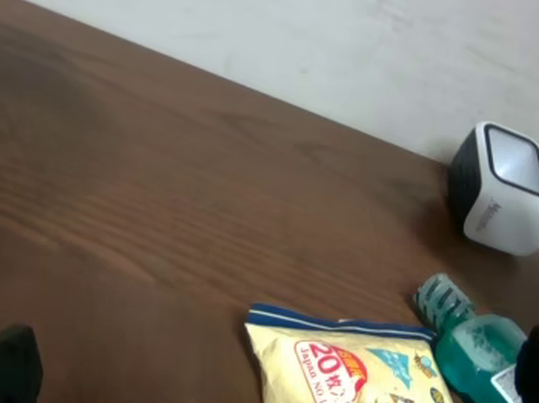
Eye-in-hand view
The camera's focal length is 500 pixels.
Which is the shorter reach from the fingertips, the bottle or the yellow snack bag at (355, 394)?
the yellow snack bag
